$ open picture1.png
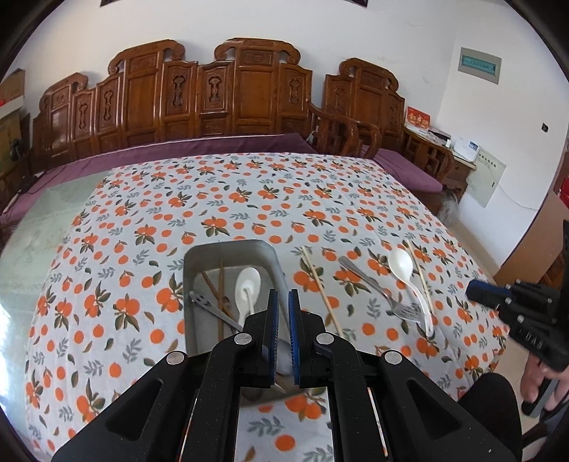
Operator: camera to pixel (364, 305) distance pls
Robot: About 31 cm.
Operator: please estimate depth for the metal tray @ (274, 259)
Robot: Roughly 30 cm from the viewpoint.
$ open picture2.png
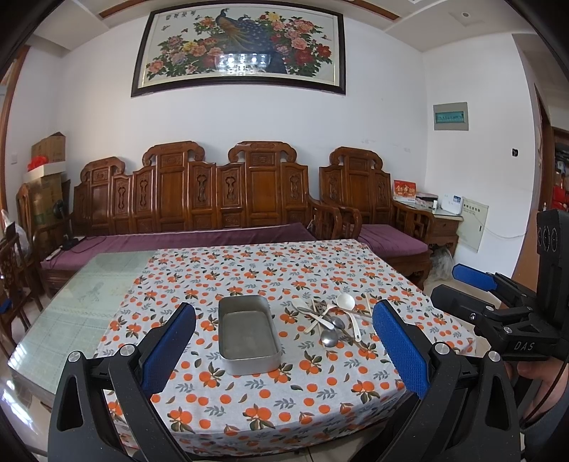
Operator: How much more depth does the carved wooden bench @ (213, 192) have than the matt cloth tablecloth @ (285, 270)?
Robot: Around 75 cm, I think.
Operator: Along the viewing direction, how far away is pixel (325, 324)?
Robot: The depth is 50 cm.
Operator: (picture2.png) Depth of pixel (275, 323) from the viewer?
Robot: That's 53 cm.
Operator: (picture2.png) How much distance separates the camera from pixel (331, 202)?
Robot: Close to 159 cm.
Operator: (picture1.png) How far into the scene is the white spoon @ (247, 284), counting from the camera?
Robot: About 29 cm.
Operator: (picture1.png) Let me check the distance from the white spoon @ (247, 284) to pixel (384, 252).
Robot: I'd say 28 cm.
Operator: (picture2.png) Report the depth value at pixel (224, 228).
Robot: 159 cm or so.
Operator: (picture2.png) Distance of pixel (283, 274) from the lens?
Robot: Close to 76 cm.
